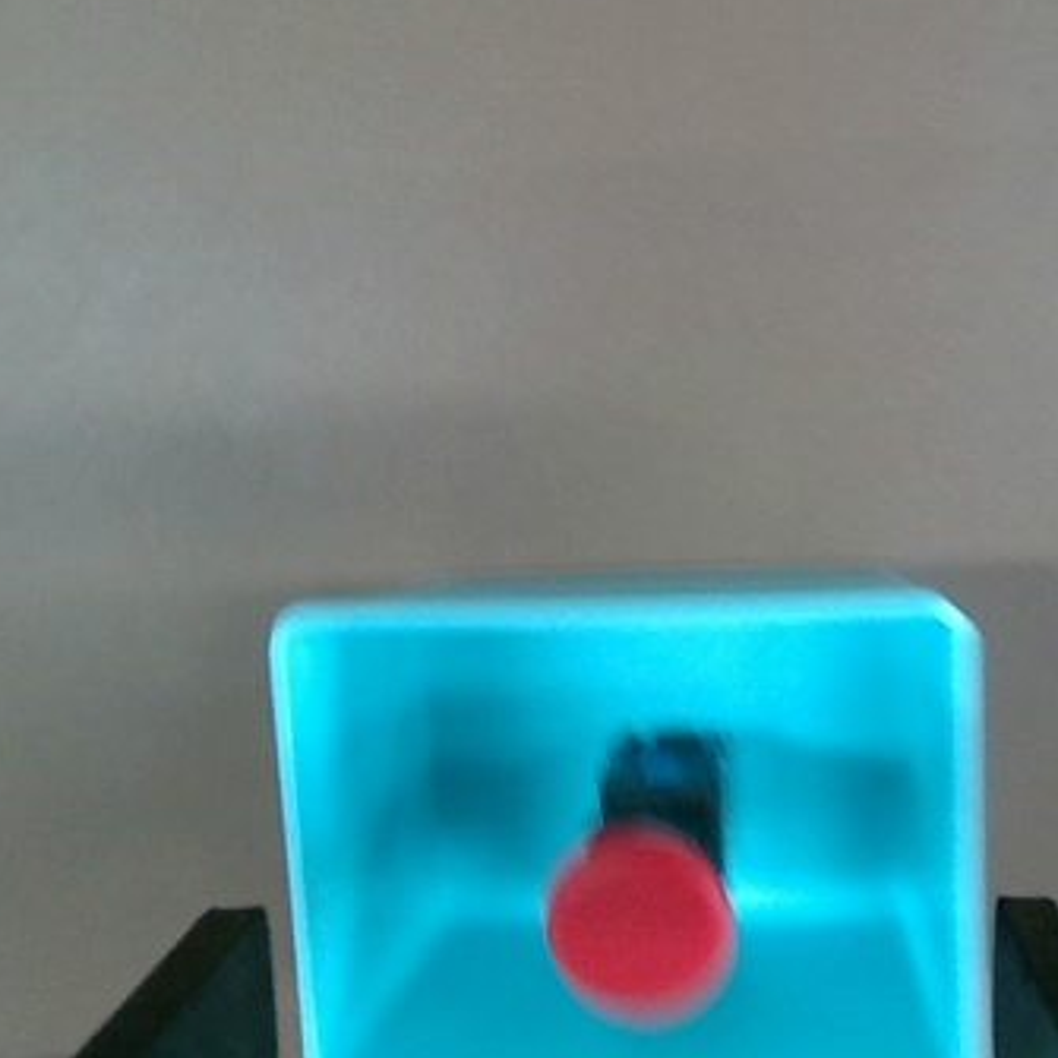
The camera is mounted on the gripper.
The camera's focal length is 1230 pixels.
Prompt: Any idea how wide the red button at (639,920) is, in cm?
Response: 3.9

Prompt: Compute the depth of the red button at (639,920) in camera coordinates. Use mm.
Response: 244

